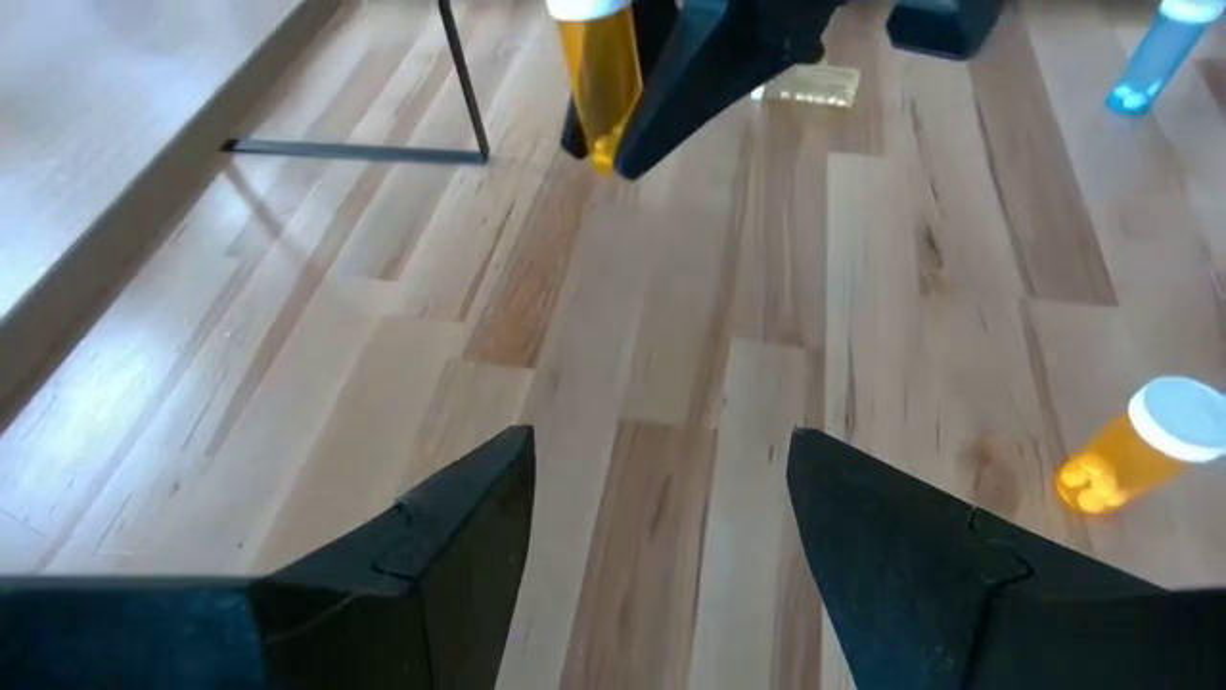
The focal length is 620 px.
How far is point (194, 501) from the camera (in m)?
0.268
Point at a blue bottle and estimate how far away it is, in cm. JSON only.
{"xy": [1138, 79], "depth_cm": 35.1}
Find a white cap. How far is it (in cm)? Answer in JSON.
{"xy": [1177, 409], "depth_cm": 19.1}
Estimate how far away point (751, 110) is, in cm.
39.4
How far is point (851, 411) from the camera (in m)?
0.267
